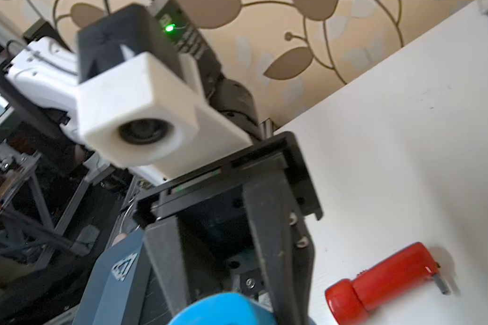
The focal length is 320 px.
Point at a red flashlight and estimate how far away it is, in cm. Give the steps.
Location: (355, 296)
Endpoints: (334, 317), (437, 265)
Size in pixels = √((437 - 334)² + (317 - 265)²) = 115 px
Actual size ≈ 11.7 cm
Depth = focal length × actual size / size in pixels = 320 × 11.7 / 115 = 32.6 cm
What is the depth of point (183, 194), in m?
0.17
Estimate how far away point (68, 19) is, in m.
0.60
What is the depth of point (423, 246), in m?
0.33
